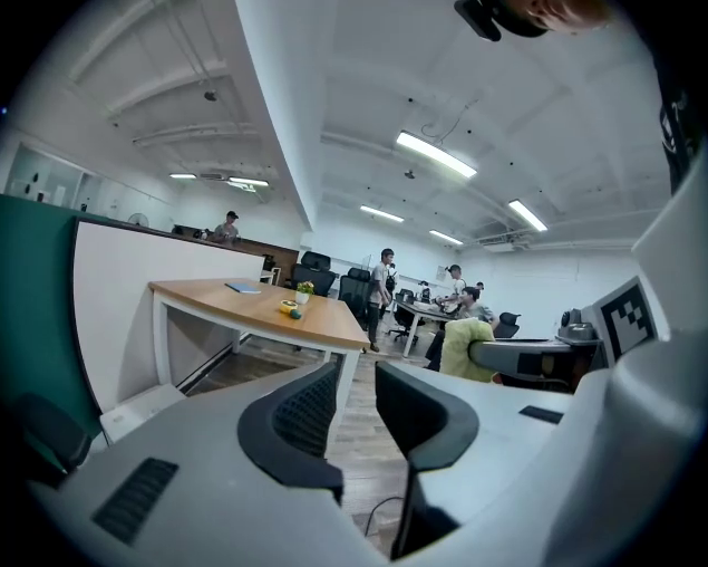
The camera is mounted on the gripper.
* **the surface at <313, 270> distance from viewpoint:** 6ft
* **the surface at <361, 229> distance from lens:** 18ft
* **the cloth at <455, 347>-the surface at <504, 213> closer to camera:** the cloth at <455, 347>
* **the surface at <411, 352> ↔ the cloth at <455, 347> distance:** 10ft
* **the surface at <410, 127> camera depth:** 7ft
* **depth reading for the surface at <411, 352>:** 9ft
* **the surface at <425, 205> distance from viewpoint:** 15ft
